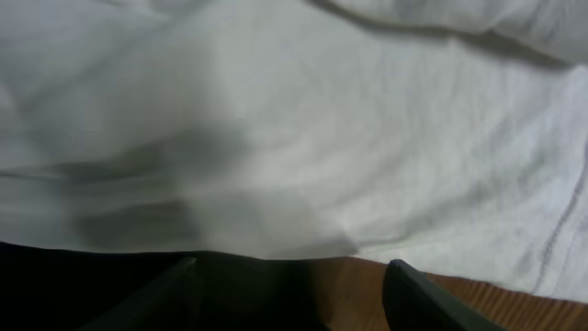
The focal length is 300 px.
the surface at [316, 292] distance from viewpoint (cm): 13.3
camera depth of the surface at [463, 313] (cm): 6.0
the surface at [241, 53] camera range (cm): 11.6
